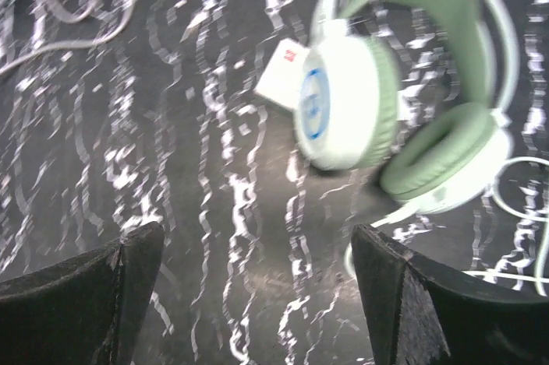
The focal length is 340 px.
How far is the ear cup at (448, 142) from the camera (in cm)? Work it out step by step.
Real span ~ 9.8 cm
Endpoints: (389, 193), (488, 109)
Span in the image = sqrt((488 - 389)**2 + (193 - 109)**2) = 130 px
Distance from the camera = focal length * real span / span in the image = 340 * 9.8 / 130 = 25.6 cm
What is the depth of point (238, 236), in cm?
35.3
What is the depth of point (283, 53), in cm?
31.3
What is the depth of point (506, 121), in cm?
33.2
